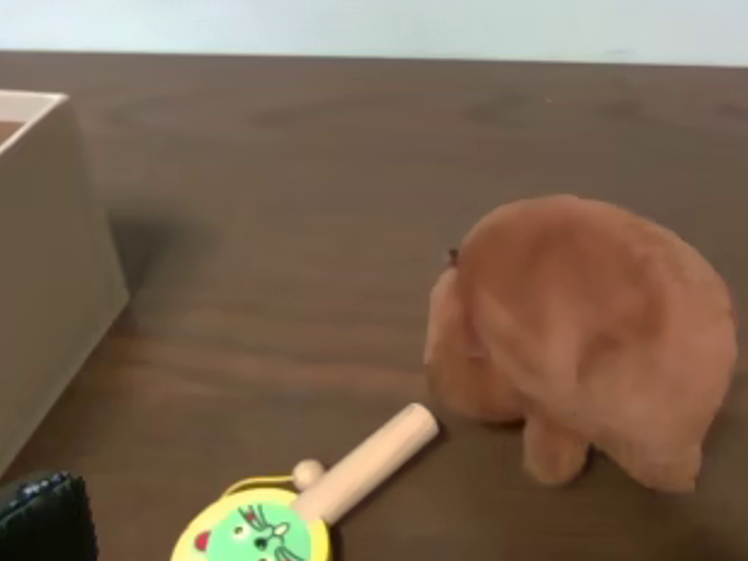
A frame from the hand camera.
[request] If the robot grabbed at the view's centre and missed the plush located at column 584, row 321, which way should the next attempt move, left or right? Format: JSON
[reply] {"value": "right"}
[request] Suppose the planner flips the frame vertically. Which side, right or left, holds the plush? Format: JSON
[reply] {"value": "right"}
